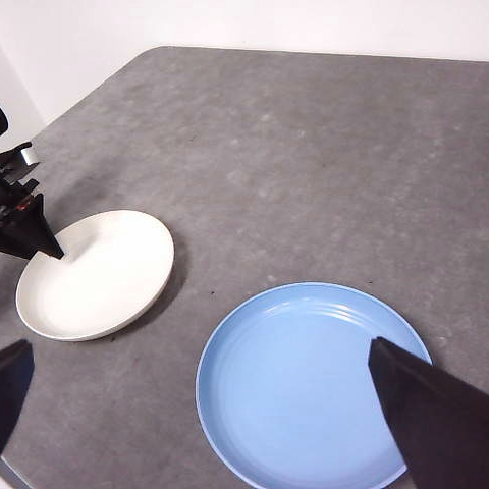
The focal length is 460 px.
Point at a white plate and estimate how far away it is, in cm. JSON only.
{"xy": [96, 276], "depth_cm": 57.7}
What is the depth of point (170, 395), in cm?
44.3
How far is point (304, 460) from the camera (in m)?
0.368
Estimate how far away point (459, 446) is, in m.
0.086
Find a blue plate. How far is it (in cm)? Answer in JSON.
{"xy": [305, 387], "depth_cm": 40.7}
